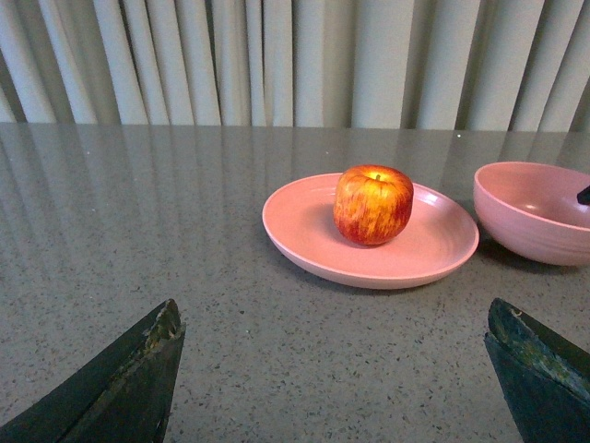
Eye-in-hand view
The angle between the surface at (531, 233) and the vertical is 17°.
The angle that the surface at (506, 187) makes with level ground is 66°.
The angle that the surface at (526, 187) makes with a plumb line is 21°.
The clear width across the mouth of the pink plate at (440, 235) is 18.1 centimeters.
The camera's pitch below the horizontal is 28°.
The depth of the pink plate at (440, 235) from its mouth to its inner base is 2.4 centimeters.
